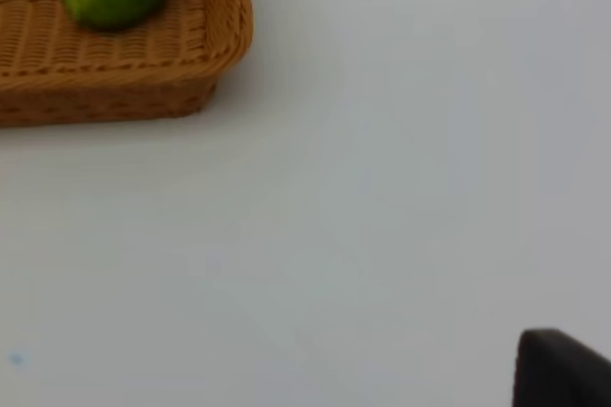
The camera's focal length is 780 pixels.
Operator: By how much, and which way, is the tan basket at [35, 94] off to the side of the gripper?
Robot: It's 112 mm to the left.
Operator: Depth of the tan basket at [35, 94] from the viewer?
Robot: It's roughly 509 mm from the lens.
